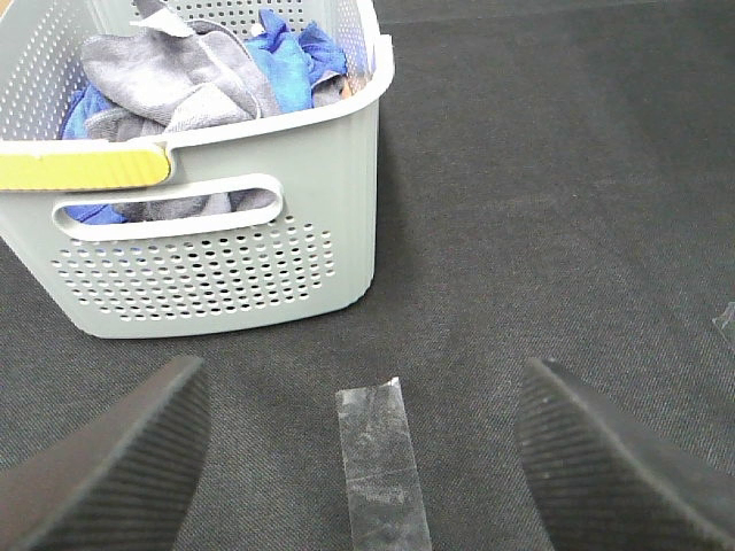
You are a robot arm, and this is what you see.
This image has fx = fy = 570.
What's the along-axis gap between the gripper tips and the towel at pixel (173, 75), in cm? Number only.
36.6
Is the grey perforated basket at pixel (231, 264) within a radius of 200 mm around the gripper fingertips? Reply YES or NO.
NO
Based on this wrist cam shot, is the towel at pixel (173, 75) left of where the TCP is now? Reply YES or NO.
YES
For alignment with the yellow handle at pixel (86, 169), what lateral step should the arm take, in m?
0.132 left
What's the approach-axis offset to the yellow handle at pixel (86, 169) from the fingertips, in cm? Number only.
17.1
